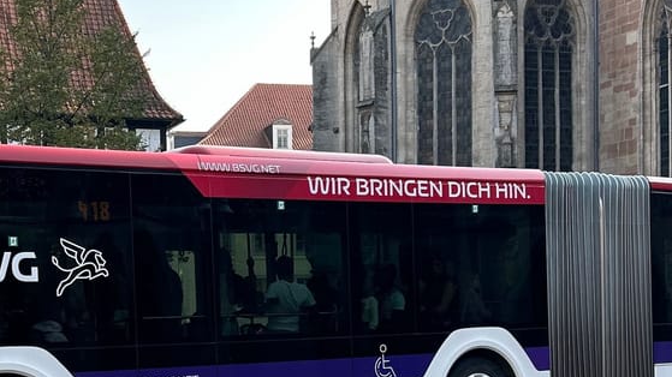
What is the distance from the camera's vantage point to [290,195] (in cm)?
1098

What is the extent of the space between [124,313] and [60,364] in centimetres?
68

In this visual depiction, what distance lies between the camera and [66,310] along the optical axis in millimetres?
9619

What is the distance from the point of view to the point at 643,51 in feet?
90.3

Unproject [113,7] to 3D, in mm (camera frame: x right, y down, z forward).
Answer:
(-6678, -5433, 36846)

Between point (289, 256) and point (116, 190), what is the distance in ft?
5.72

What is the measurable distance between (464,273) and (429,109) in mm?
17519

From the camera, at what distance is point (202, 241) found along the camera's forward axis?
1041cm

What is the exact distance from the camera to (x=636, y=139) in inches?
1095

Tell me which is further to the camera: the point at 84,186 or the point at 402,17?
the point at 402,17

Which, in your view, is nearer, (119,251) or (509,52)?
(119,251)

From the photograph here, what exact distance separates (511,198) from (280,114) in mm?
56568

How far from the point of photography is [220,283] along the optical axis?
10457mm

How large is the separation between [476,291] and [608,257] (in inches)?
67.3

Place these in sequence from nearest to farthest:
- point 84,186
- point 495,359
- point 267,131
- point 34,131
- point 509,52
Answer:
1. point 84,186
2. point 495,359
3. point 34,131
4. point 509,52
5. point 267,131

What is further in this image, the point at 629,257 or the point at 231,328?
the point at 629,257

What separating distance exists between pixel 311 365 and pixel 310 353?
11 cm

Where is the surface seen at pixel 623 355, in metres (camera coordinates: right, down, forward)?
(2.93, 1.72, 12.97)

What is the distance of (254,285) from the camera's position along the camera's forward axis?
35.0ft

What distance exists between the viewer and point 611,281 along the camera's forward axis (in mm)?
12913

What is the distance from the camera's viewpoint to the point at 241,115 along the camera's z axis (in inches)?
2716

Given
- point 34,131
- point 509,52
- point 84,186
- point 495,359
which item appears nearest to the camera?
point 84,186

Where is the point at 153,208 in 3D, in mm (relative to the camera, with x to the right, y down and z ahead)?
(-1517, 165, 10204)
